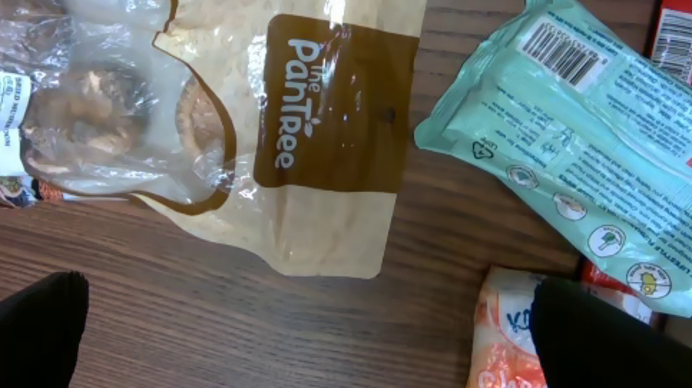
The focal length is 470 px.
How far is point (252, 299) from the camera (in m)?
0.23
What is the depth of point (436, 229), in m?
0.21
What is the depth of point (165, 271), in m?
0.23
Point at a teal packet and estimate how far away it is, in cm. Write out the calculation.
Location: (628, 158)
Edge pixels: (564, 235), (675, 80)
Size in the image = √((675 − 564)² + (235 − 80)²) = 191 px
Real size ≈ 6.6 cm
Depth = focal length × real size / size in the image = 470 × 6.6 / 191 = 16.2 cm
